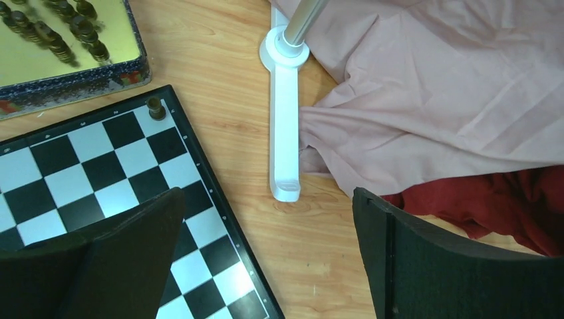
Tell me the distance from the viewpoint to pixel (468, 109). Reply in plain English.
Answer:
I'd say 12.4 in.
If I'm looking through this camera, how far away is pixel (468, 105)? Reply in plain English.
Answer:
Its depth is about 12.4 in.
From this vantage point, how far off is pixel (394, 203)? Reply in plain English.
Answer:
Maybe 14.3 in.
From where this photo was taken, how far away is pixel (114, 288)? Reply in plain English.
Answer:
3.4 in, roughly.
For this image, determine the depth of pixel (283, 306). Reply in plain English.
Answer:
Around 12.4 in.
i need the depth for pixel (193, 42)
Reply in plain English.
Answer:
About 13.5 in from the camera.
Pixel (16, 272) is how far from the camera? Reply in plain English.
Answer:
Estimated at 2.1 in.
